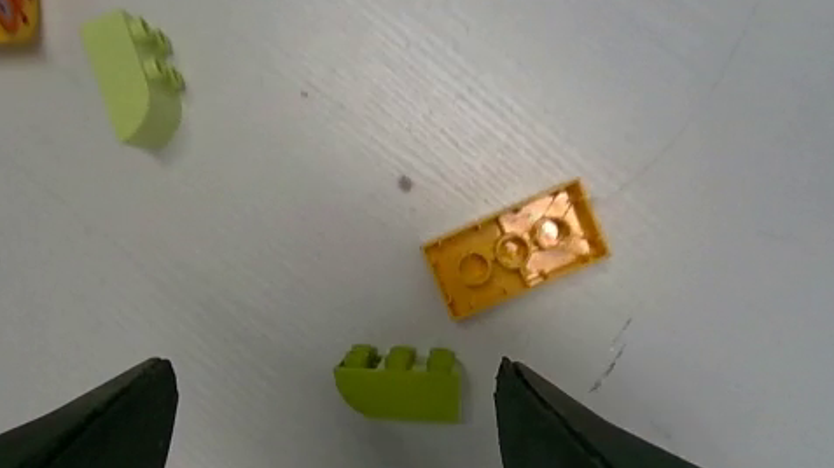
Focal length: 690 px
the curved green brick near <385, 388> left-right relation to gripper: right
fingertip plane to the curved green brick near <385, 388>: 56mm
